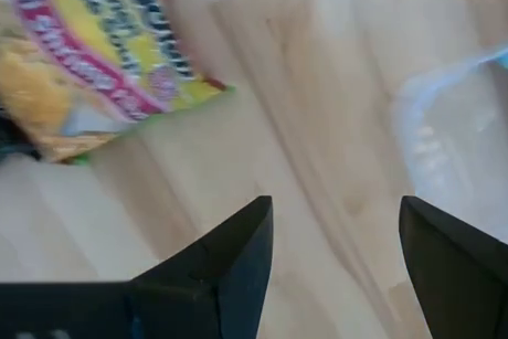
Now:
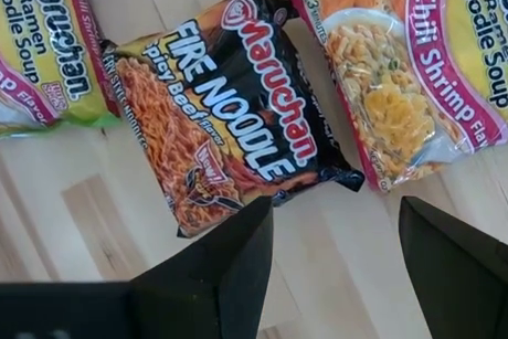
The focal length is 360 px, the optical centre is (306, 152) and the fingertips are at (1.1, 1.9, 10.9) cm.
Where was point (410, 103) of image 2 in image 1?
[38, 73]
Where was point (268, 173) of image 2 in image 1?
out of view
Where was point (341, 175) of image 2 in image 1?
[11, 147]
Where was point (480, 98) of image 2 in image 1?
[113, 67]
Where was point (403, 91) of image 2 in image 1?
[26, 60]
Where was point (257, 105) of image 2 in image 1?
out of view
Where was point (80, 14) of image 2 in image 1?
out of view
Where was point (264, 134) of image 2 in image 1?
out of view
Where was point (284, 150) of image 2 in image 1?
out of view
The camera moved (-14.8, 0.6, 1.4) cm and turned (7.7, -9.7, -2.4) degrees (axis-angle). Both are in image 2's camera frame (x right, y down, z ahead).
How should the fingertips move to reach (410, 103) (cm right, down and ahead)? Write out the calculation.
Same point in image 1: (38, 73)
Lens distortion: small
Without the rotation = (38, 73) rotated by (-7.7, 9.7, 2.4) degrees = (129, 119)
Disparity in x = 129 - 410 = -281 px
Pixels from centre = 129 - 306 = -177 px
Depth = (focal length * move right - pixels from centre * move ahead) / disparity = (360 * (-14.8) - (-177) * 1.4) / (-281) = (-5328 - (-247.8)) / (-281) = -5080.2 / (-281) = 18.1 cm
Right of the camera = (x - centre x) * depth / focal length = (410 - 306) * 18.1 / 360 = 5.2 cm
Down from the camera = (y - centre y) * depth / focal length = (103 - 152) * 18.1 / 360 = -2.5 cm
Offset = (right, down, depth) - fingertips = (5.2, -2.5, 18.1) - (1.1, 1.9, 10.9) = (4.1, -4.4, 7.2) cm
Between the fingers? no
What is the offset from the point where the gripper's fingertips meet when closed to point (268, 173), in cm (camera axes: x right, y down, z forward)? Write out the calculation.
Same point in image 1: out of view, so can't triangulate
Depth by eye: about 19.2 cm
Right of the camera = (x - centre x) * depth / focal length = (268 - 306) * 19.2 / 360 = -2.0 cm
Down from the camera = (y - centre y) * depth / focal length = (173 - 152) * 19.2 / 360 = 1.1 cm
Offset = (right, down, depth) - fingertips = (-2.0, 1.1, 19.2) - (1.1, 1.9, 10.9) = (-3.1, -0.8, 8.3) cm
Between the fingers? no
